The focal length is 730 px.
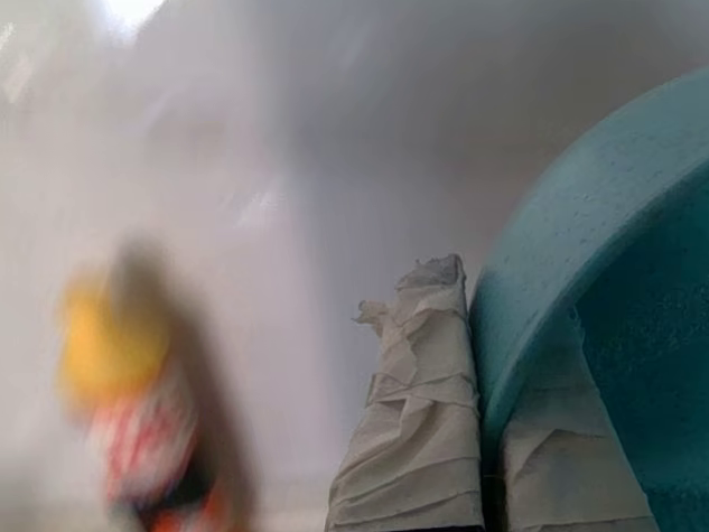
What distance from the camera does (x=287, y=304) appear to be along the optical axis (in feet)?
1.57

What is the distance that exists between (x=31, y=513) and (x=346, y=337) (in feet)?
0.90

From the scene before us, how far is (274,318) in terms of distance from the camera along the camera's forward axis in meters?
0.48

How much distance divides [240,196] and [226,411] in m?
0.16

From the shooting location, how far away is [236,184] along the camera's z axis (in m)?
0.45

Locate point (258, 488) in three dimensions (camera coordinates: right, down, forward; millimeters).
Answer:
(-71, 165, 533)

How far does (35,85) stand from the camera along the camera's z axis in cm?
42.6

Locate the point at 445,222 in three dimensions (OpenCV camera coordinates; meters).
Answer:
(0.057, -0.027, 0.458)

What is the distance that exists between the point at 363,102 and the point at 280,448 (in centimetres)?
25.1

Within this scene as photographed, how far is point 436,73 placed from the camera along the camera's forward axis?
42.1 centimetres

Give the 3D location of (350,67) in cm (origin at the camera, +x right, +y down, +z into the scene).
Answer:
(-0.2, -11.1, 42.0)

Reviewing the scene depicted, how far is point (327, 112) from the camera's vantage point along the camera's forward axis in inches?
16.95

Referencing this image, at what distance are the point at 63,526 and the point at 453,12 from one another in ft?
1.48

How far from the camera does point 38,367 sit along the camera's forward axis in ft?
1.62

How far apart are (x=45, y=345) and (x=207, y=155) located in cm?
17.2

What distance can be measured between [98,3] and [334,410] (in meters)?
0.29

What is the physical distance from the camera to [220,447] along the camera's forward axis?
520 millimetres

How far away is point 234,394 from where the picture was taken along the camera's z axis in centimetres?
50.5
